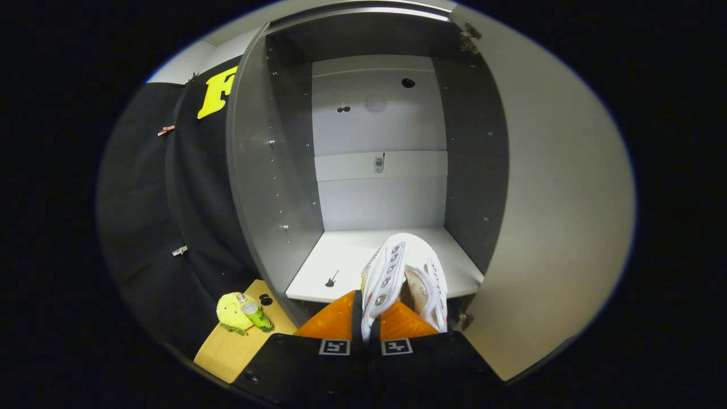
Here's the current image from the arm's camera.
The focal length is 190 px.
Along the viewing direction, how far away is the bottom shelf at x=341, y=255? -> 38.7 cm
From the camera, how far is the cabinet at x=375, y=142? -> 43.3 cm
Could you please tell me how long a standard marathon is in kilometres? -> About 42.2 kilometres
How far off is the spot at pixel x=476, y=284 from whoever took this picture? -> 25.0 cm
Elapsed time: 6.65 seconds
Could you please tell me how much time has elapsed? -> 6.65 seconds
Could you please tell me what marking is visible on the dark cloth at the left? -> There is a bold yellow letter on the dark cloth that looks like an F.
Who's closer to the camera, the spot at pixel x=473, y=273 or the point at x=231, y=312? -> the spot at pixel x=473, y=273
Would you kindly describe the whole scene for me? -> A fisheye view looks into an open cabinet with dark side panels, a white back and a pale door swung open on the right. A gripper with orange fingers is at the bottom, with a white shoe-like item at its tips. To the left, a black cloth hangs beside a wooden surface holding a yellow-green item.
